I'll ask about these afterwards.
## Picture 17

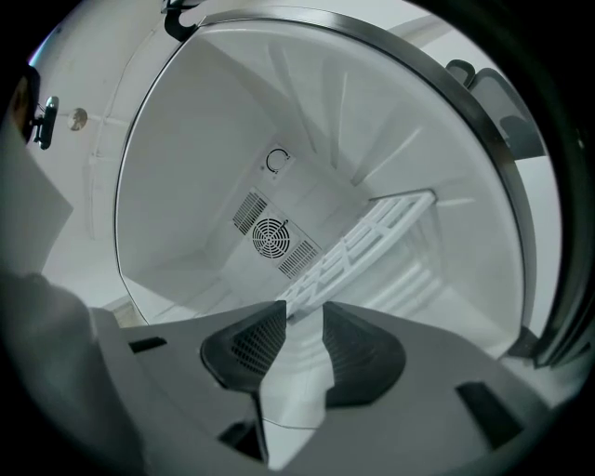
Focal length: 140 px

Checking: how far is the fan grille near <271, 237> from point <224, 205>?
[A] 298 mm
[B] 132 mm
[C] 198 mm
B
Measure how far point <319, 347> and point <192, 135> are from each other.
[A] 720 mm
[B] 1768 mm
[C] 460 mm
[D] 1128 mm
C
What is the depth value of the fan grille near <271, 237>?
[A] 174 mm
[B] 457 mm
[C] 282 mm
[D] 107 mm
C
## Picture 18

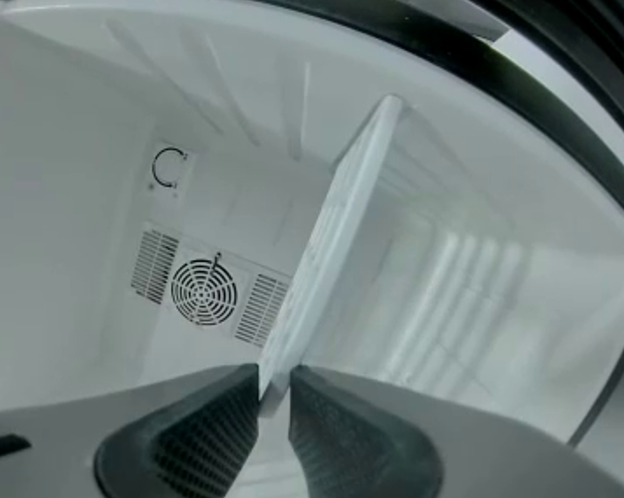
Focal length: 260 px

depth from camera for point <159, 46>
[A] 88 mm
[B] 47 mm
A
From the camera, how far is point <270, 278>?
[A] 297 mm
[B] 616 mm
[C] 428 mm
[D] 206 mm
A
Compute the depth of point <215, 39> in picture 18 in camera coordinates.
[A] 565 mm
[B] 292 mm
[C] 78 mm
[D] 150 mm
C
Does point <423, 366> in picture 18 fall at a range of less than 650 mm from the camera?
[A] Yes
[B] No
A
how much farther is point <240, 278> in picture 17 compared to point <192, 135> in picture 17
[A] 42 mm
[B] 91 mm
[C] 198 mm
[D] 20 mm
C
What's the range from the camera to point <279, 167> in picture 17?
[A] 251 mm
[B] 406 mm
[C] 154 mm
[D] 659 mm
A
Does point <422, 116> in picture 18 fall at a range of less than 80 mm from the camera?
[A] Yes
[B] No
B
